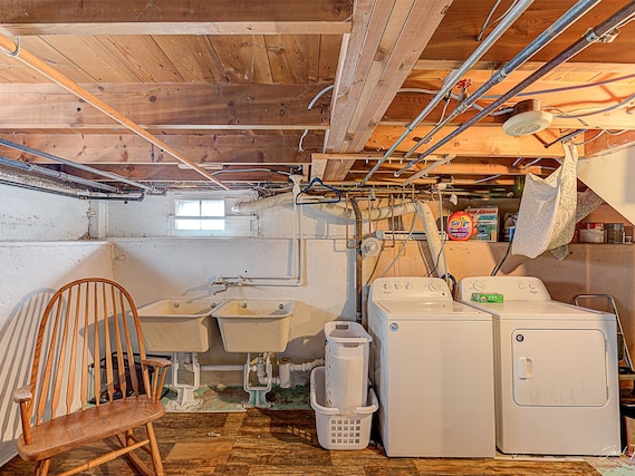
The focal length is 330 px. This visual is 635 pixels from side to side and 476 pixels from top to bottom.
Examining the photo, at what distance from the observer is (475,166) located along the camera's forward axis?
2409mm

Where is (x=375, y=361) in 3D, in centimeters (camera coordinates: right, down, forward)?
(42, 90, 237)

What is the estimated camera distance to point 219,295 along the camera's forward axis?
9.87 feet

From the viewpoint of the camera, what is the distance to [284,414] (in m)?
2.53

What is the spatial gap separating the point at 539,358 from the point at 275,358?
2.04 metres

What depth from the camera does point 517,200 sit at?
3137mm

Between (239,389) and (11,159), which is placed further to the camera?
(239,389)

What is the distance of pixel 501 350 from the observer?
2067 millimetres

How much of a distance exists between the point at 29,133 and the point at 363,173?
2.21 m

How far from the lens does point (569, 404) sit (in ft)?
6.61

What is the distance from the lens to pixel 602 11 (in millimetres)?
935

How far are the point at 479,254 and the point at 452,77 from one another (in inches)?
89.3

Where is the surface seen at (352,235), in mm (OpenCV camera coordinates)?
(327, -21, 3072)

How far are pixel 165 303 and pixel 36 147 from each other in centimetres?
149

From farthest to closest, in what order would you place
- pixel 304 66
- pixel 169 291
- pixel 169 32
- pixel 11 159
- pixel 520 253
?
pixel 169 291, pixel 520 253, pixel 11 159, pixel 304 66, pixel 169 32

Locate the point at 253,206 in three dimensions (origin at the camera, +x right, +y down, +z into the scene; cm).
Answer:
(-59, -29, 305)

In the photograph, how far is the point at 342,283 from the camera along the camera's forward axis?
3036 mm

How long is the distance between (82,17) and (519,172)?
103 inches

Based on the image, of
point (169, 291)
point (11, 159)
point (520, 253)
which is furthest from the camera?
point (169, 291)

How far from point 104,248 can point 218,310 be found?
48.9 inches

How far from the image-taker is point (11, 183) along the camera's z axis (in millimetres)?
2296

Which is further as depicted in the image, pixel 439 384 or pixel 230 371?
pixel 230 371

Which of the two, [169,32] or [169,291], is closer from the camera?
[169,32]
